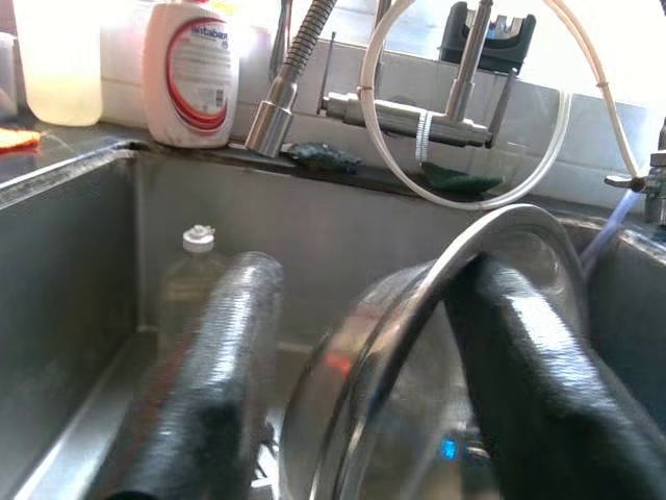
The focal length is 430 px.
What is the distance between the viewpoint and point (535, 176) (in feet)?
1.487

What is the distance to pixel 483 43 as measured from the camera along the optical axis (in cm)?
44.3

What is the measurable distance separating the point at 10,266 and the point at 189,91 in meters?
0.226

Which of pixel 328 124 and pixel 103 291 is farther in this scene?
pixel 328 124

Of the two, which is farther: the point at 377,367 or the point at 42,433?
the point at 42,433

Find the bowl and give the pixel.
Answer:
(417, 407)

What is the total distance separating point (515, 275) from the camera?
0.083 m

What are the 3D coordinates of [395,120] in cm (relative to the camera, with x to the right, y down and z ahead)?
(6.1, -12.9, 41.7)

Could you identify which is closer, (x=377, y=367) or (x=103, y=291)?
(x=377, y=367)

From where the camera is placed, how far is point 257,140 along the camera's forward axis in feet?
0.864

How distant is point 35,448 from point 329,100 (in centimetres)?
39.0

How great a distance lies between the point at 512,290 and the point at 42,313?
332 millimetres

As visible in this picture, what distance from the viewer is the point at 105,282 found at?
387 mm

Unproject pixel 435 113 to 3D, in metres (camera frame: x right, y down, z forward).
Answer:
(0.103, -0.138, 0.423)

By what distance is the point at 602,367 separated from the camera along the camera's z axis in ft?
0.200

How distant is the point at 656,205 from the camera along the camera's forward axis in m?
0.300

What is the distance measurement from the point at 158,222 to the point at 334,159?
199 mm

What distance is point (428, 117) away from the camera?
0.395 m
